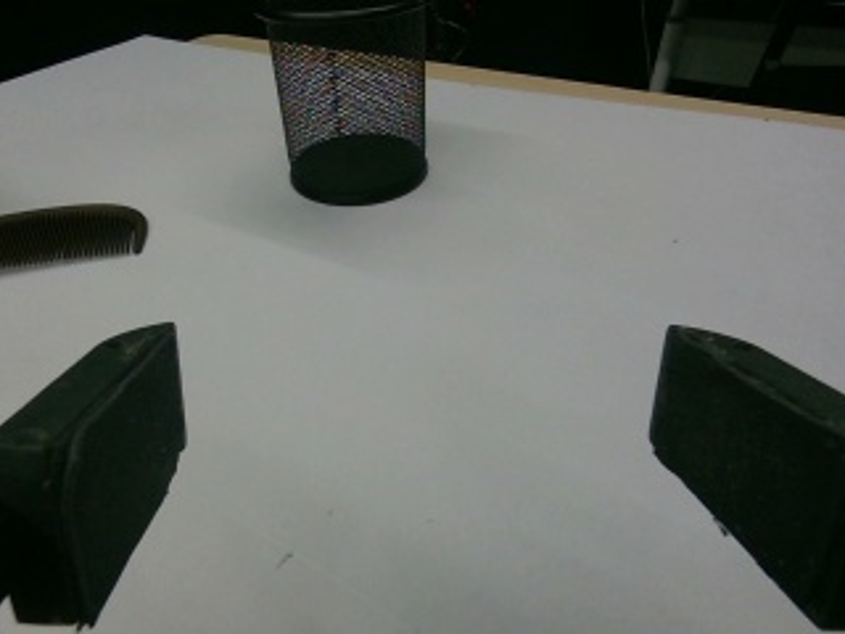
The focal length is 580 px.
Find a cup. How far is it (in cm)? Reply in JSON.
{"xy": [344, 43], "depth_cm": 26.3}
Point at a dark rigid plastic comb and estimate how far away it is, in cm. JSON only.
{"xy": [77, 231], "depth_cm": 31.0}
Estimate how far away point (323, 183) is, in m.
0.316
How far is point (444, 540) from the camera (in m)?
0.168
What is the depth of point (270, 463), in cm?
19.3
